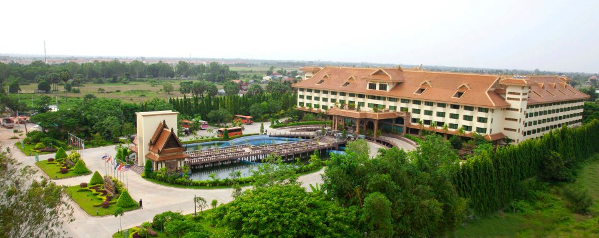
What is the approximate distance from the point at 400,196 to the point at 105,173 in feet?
95.4

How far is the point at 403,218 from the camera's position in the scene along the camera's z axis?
2623cm

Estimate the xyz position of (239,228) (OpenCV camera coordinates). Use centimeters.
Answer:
(-307, 559, 2247)

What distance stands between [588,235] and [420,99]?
2878 centimetres

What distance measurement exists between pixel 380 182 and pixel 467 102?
32.8 meters

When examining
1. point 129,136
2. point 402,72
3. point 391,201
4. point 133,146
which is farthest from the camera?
point 402,72

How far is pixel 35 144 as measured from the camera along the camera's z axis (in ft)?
171

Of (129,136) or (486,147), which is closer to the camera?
(486,147)

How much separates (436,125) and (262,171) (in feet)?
110

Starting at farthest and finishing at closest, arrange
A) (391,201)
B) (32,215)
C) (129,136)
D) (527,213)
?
1. (129,136)
2. (527,213)
3. (391,201)
4. (32,215)

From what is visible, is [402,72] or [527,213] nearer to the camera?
[527,213]

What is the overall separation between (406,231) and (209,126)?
48.4 metres

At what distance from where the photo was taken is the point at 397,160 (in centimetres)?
2858

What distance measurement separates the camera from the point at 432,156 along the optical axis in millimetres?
32375

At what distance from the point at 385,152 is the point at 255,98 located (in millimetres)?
51749

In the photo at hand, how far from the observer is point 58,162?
44812mm

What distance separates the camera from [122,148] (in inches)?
1930

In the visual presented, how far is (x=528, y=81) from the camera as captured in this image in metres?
52.2

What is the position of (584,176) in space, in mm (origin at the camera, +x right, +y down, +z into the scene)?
(30277, 6069, 46781)

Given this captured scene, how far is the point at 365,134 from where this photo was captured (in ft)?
199

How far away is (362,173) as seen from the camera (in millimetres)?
27531

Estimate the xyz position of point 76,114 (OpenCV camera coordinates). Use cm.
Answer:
(-2813, -51, 5550)

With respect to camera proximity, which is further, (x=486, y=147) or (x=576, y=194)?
(x=486, y=147)
